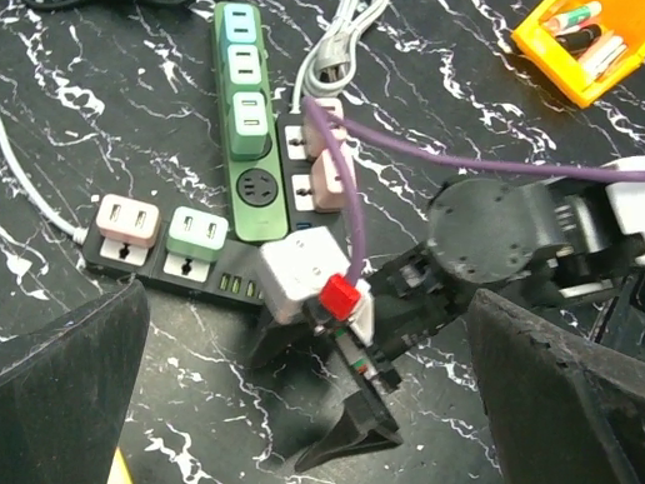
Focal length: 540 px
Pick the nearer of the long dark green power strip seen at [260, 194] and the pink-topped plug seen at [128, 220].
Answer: The pink-topped plug.
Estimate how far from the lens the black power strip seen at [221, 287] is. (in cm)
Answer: 43.1 centimetres.
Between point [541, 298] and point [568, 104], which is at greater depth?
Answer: Point [568, 104].
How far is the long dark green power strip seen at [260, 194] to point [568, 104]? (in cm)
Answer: 41.4 centimetres.
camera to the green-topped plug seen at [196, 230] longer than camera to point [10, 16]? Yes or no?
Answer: No.
